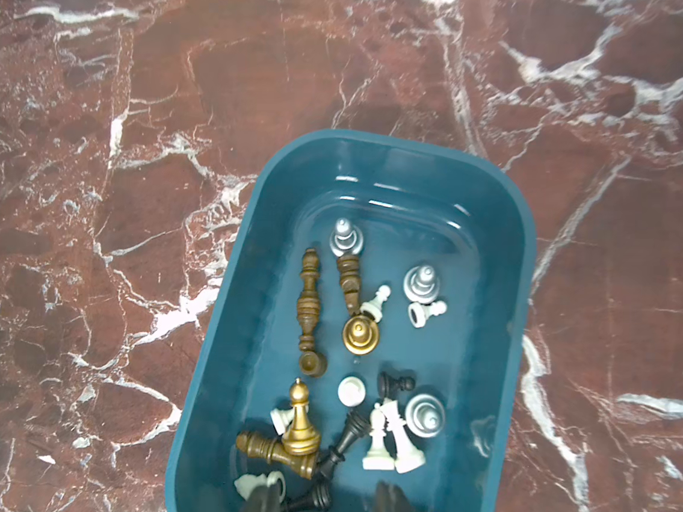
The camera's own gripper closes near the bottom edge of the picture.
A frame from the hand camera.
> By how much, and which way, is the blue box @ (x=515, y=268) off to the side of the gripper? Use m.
It's 0.107 metres right.
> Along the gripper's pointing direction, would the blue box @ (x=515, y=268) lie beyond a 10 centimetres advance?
Yes
